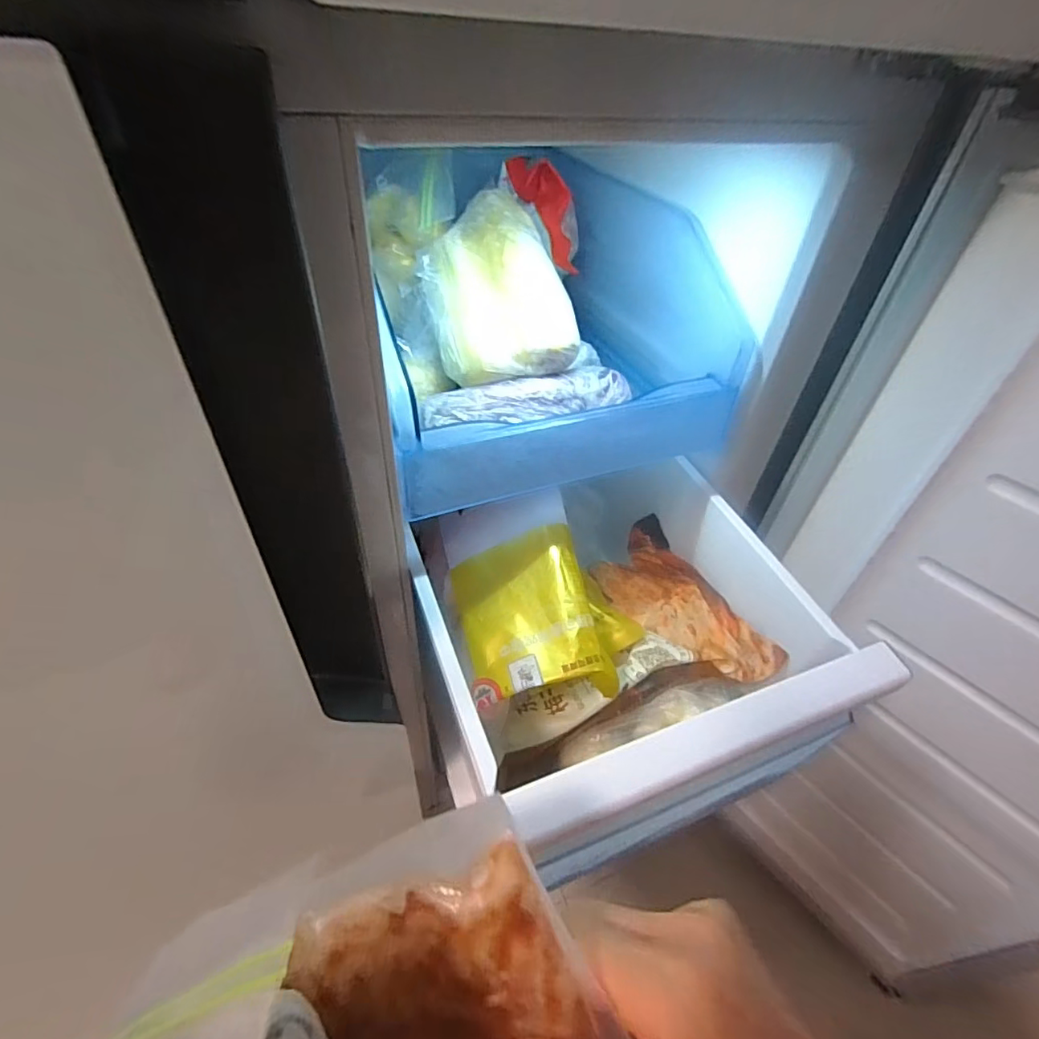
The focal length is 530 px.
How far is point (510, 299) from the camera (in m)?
0.397
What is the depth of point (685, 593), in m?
0.469
